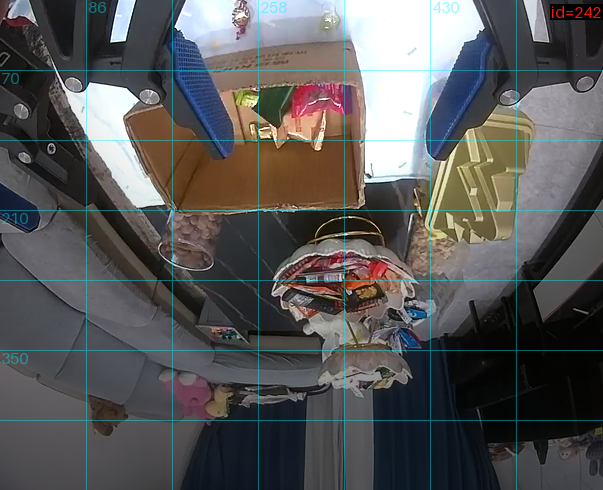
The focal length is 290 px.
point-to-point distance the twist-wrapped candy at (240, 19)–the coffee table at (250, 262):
0.541 metres
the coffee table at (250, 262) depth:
0.708 metres
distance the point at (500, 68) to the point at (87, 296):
1.320 metres
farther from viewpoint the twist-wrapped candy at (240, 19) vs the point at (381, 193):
the point at (381, 193)
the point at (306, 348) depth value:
1.849 metres
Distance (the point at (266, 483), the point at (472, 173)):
2.737 metres
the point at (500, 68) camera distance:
0.060 metres
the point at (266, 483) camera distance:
1.907 metres
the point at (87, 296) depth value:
0.951 metres
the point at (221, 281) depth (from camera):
0.795 metres
